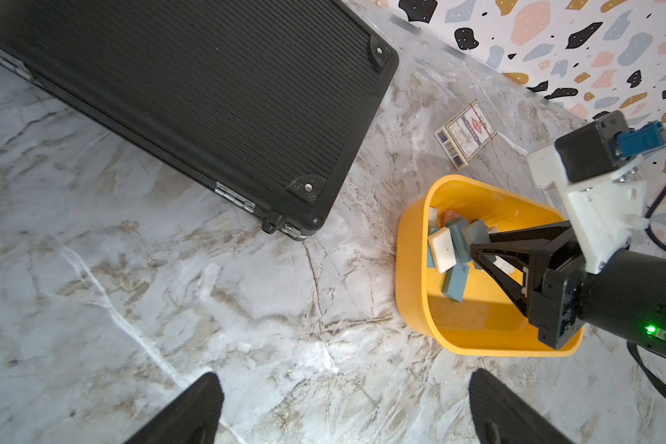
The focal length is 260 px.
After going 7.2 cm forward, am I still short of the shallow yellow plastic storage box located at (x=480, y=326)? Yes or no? yes
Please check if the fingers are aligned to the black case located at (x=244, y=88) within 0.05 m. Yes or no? no
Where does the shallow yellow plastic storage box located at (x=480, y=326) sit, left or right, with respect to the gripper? right
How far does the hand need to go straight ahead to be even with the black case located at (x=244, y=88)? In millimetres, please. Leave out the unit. 161
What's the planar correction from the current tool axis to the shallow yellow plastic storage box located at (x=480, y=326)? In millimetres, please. right: 169, then down: 150
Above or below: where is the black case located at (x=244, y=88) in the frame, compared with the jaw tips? above
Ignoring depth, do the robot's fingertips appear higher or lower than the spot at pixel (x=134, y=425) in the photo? higher
